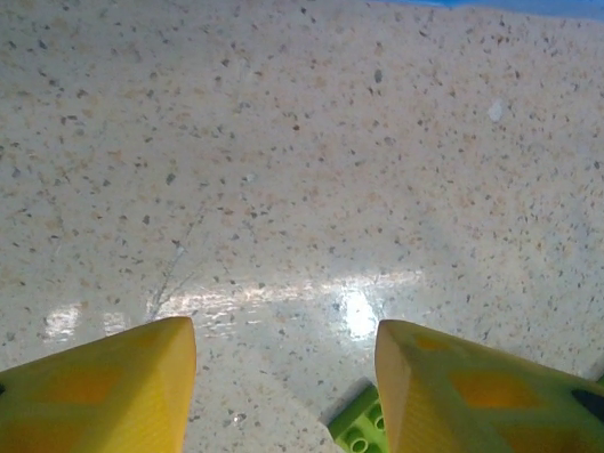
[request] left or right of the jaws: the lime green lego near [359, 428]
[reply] Right
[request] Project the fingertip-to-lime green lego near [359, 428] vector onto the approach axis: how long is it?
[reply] Approx. 7.0 cm
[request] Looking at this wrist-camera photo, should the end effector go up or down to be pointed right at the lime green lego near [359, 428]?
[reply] Down
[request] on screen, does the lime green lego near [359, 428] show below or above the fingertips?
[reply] Below
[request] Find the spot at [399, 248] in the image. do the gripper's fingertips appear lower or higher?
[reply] Lower
